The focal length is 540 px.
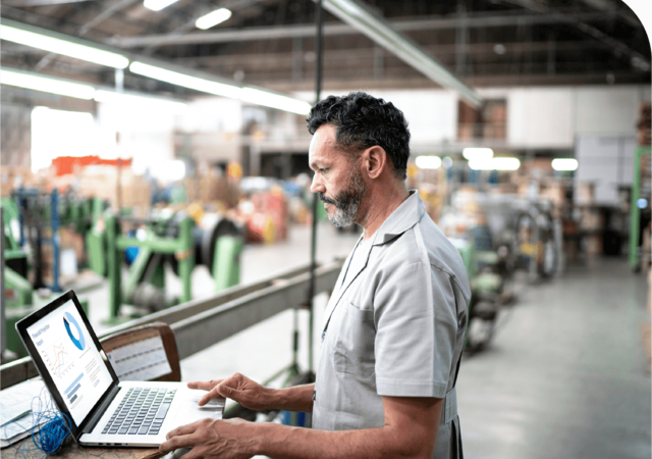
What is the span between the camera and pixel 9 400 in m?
1.54

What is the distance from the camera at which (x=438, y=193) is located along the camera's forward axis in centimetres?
1407

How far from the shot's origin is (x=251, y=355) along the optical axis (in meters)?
5.42

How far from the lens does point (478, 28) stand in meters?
17.6

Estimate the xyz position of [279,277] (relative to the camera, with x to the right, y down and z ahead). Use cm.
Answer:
(-32, 33, 372)

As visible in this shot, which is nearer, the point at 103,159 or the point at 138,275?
the point at 138,275

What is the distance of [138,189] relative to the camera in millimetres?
11492

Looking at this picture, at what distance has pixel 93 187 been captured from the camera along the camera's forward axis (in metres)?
11.5

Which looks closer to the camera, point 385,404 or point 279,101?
point 385,404

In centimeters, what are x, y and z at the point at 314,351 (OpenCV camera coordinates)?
(-12, 129, 577)

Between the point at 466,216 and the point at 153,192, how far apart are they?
25.1 ft

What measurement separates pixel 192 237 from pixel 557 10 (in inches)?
443

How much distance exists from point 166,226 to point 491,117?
49.3 feet

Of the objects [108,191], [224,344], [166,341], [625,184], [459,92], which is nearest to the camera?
[166,341]

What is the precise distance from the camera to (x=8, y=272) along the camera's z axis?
13.7ft

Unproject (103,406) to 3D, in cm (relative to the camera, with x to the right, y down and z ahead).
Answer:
(-59, 47, 144)

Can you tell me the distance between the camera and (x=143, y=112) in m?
21.7

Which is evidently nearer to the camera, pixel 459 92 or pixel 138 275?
pixel 138 275

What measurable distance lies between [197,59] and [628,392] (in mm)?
18746

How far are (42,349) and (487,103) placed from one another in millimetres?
19118

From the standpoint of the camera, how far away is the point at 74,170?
13.3m

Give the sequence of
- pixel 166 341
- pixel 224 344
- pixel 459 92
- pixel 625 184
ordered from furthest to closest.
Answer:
pixel 625 184, pixel 459 92, pixel 224 344, pixel 166 341

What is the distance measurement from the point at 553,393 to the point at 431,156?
1428 centimetres
